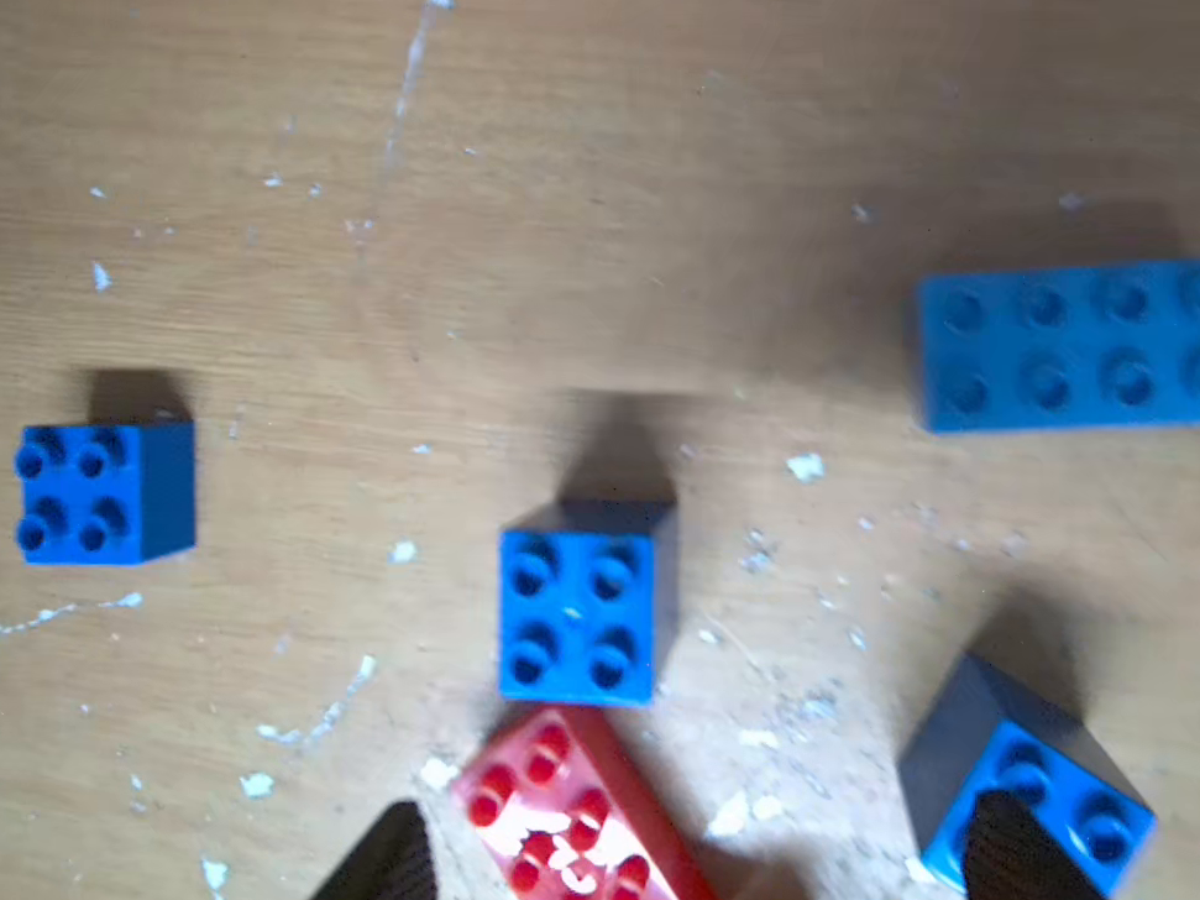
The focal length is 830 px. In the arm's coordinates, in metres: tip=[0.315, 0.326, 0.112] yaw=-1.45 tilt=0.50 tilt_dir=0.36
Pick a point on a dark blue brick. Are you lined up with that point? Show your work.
Dark blue brick: pixel (1079, 346)
Where the gripper would land: (739, 609)
Offset right in the picture ≈ 0.070 m
Offset up in the picture ≈ 0.057 m
Picture right, in the arm's axes = (cos(yaw), sin(yaw)) = (cos(-1.45), sin(-1.45)) = (0.121, -0.993)
Picture up, in the arm's axes = (-sin(yaw), cos(yaw)) = (0.993, 0.121)
Move = offset right · picture right + offset up · picture up = 0.070 · (0.121, -0.993) + 0.057 · (0.993, 0.121) = (0.065, -0.063) m
Target = tip + move = (0.315, 0.326) + (0.065, -0.063) = (0.380, 0.263) m
Distance to move = √(0.065² + (-0.063)²) = 0.091 m
Lined up (within 0.02 m)? 0.091 ≥ 0.02, so no
